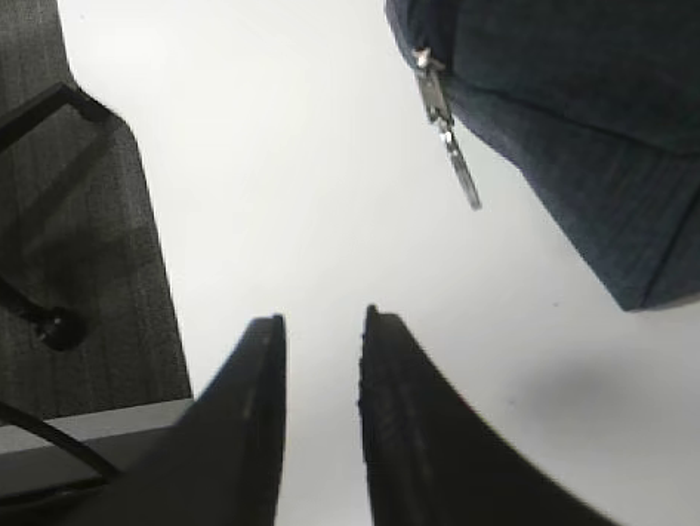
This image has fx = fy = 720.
Is it the case that the surface at (8, 172) is closer to the camera than the surface at (533, 366)? -> no
Is it the case that the surface at (361, 320) is closer to the camera than the surface at (207, 465)? -> no
Is it the case that the surface at (150, 298) is closer to the camera than the surface at (292, 279)? -> no
I'd like the distance from the camera to the surface at (497, 178). (Unit: mm) Just the number. -> 237
